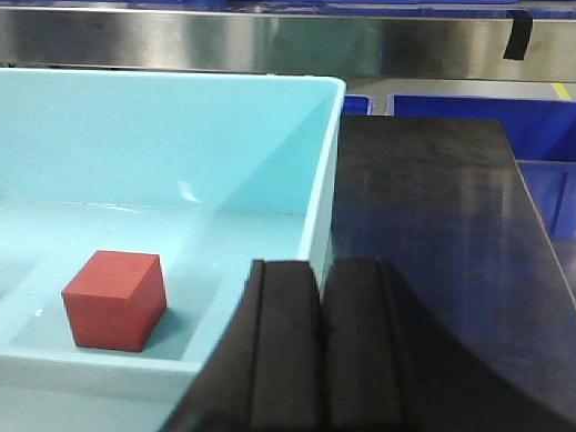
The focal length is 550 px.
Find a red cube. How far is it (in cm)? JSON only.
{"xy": [114, 300], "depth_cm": 25.1}
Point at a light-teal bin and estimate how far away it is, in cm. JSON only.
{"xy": [320, 200], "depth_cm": 23.3}
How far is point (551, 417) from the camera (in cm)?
7.1
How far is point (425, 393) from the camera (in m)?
0.075
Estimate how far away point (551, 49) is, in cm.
49.6
